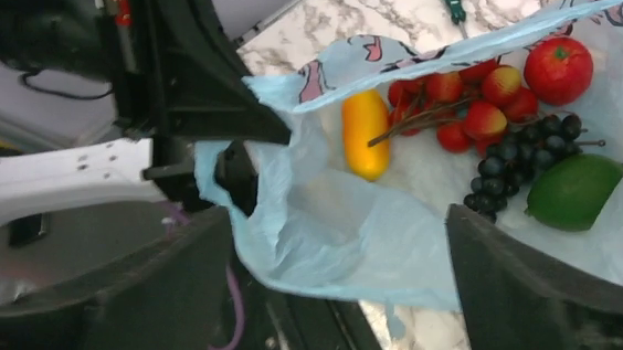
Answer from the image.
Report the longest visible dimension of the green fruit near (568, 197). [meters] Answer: 0.073 m
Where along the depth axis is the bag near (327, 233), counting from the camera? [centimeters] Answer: 34.1 cm
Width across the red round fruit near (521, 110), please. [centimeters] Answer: 3.5 cm
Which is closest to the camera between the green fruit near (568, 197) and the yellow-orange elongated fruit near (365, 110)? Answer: The green fruit
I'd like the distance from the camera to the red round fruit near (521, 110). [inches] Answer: 16.8 in
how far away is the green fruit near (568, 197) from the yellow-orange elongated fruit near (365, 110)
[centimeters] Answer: 21.8 cm
